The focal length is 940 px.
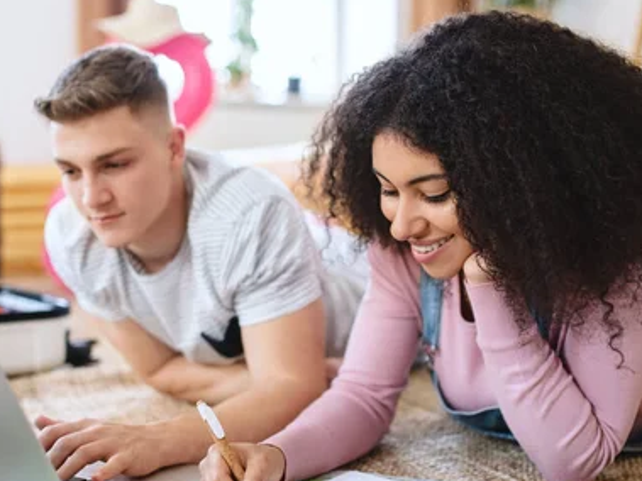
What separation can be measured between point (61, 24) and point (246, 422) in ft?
10.5

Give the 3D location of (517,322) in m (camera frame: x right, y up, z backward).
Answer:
(0.21, -0.09, -1.00)

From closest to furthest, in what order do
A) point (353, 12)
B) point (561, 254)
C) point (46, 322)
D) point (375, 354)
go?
point (561, 254) < point (375, 354) < point (46, 322) < point (353, 12)

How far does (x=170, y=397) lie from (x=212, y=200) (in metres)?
0.42

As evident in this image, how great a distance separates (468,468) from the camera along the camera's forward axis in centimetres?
118

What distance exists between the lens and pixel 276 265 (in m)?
1.33

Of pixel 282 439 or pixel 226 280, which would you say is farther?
pixel 226 280

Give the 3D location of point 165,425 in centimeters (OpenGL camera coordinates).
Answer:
(-18, -21, -105)

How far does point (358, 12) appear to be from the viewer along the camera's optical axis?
15.5ft

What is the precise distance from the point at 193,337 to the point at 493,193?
0.67 metres

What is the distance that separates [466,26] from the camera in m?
1.00

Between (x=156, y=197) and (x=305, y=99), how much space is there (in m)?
3.27

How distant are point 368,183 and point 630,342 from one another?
13.6 inches

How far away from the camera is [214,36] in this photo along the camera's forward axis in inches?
172

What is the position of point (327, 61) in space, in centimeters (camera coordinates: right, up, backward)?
(3, 89, -470)

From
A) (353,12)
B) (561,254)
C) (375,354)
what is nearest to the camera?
(561,254)

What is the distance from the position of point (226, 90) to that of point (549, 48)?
137 inches

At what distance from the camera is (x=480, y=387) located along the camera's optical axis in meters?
1.20

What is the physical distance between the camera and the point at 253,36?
171 inches

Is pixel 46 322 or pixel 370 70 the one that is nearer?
pixel 370 70

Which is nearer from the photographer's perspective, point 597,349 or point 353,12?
point 597,349

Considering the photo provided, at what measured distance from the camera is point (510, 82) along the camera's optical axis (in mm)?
943

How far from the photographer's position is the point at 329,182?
45.6 inches
